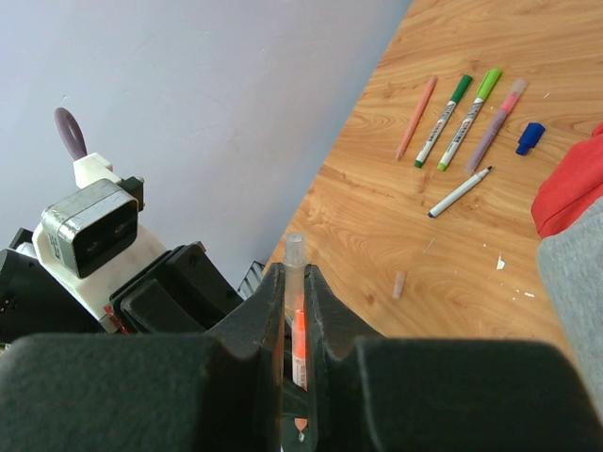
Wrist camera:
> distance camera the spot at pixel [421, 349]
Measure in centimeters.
That's 3.3 centimeters.
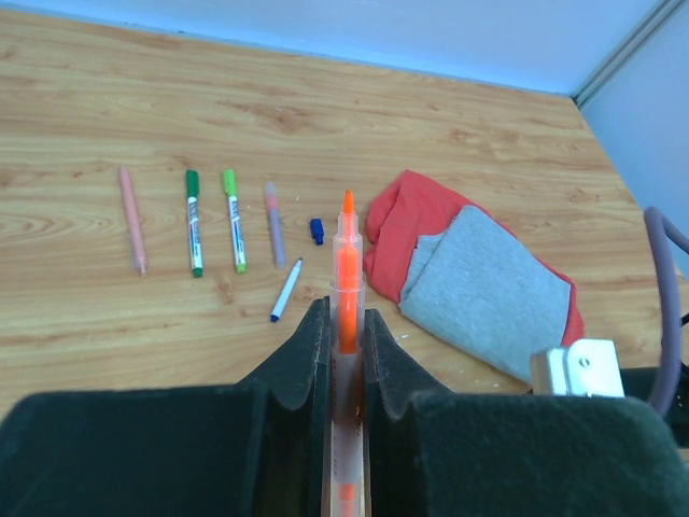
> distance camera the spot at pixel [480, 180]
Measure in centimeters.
That's 68.2 centimeters.
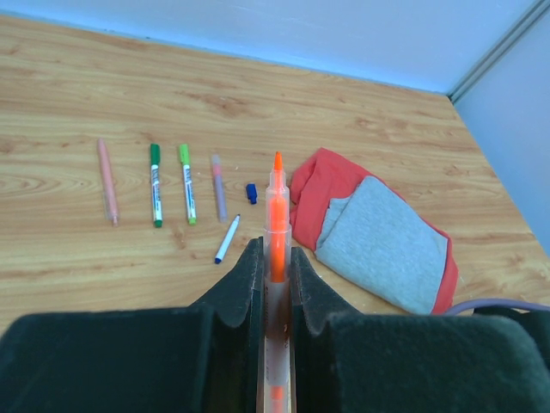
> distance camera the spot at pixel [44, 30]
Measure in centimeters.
That's 56.2 centimeters.
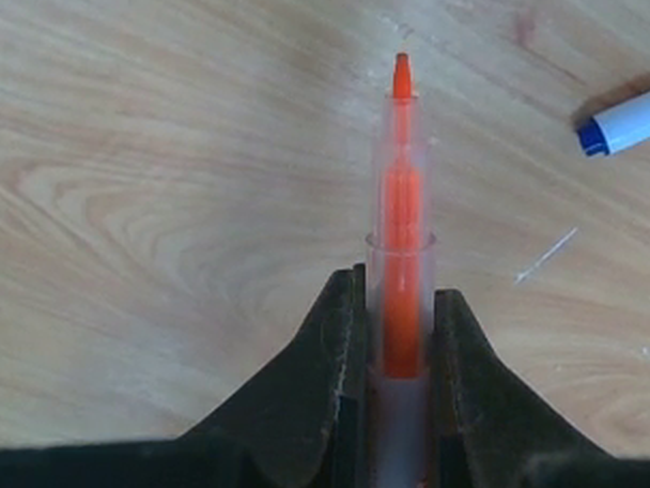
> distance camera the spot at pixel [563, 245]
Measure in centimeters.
That's 21.6 centimeters.
